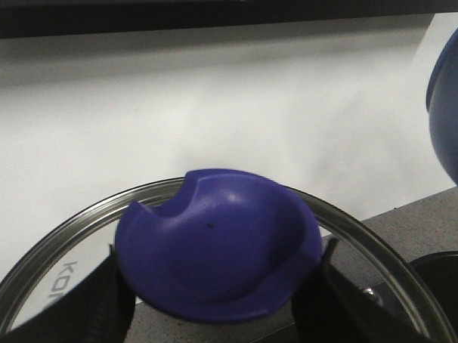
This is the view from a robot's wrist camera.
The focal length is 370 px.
**Question:** Work out how the tool tip must move in its own frame to touch the blue knob seen at x=221, y=253.
**Answer:** The move is 0.002 meters right, 0.007 meters up and 0.000 meters back.

